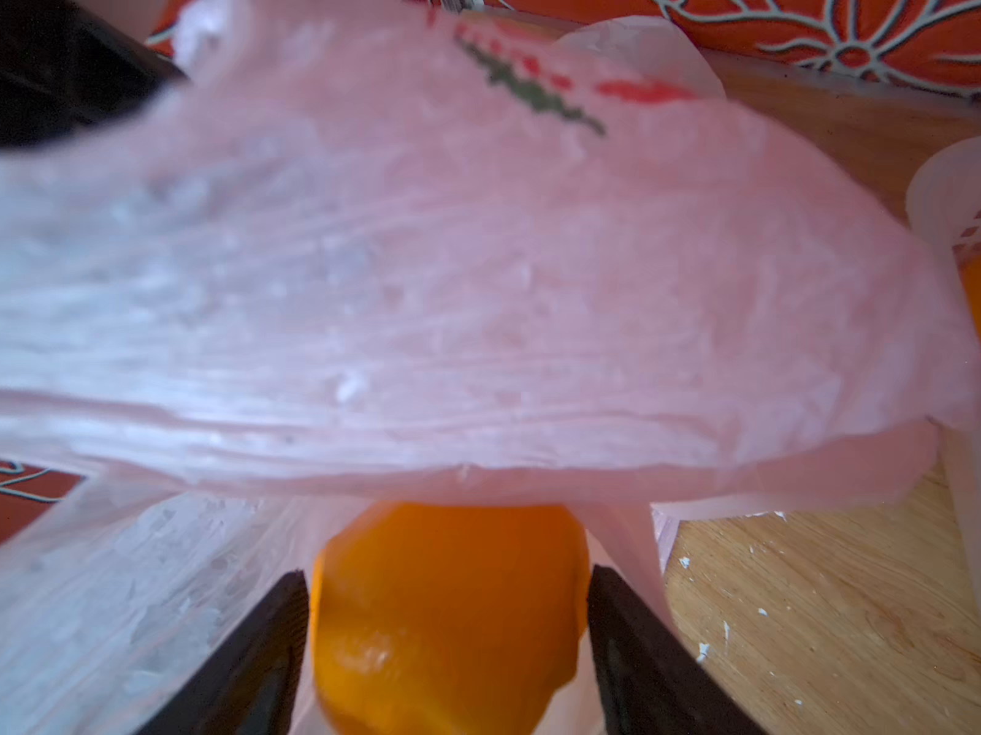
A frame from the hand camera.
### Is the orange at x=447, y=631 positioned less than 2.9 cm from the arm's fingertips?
yes

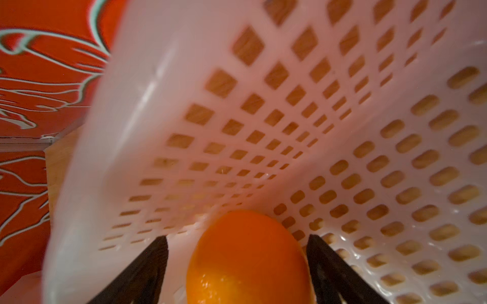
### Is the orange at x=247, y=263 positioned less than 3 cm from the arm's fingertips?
yes

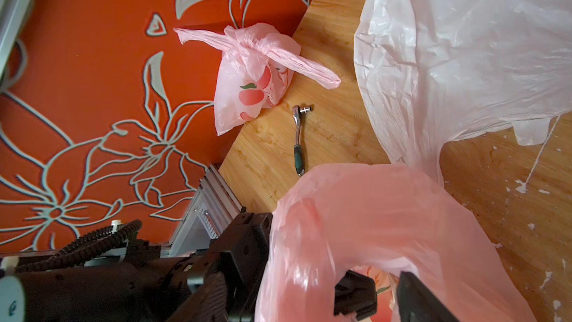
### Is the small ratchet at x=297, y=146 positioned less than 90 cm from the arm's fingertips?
yes

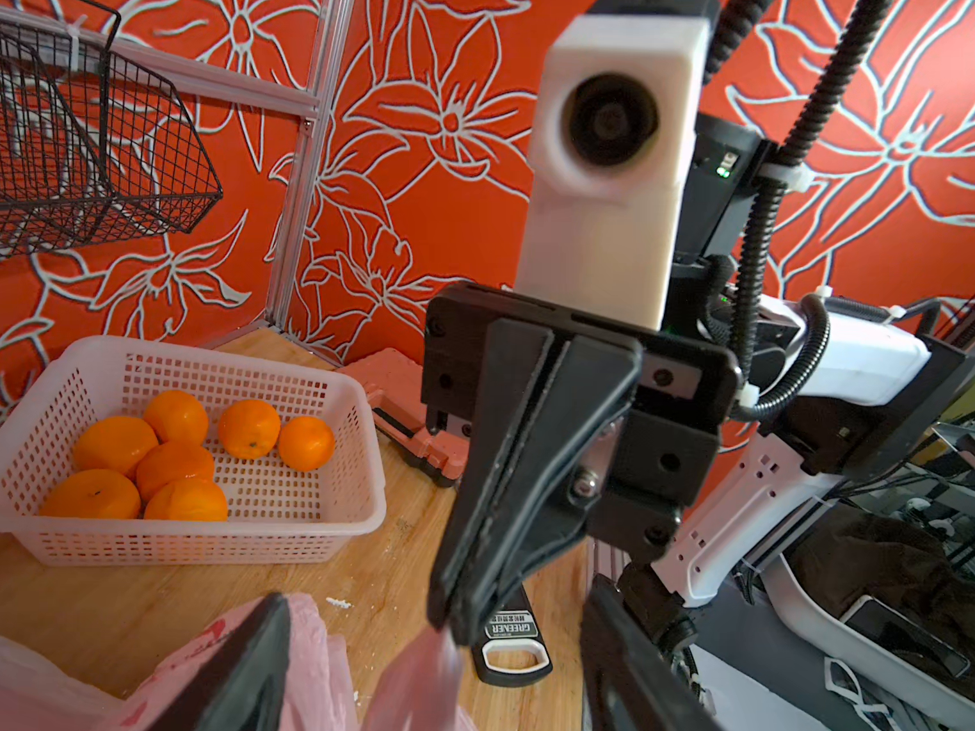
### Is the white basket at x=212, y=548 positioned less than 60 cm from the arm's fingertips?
yes

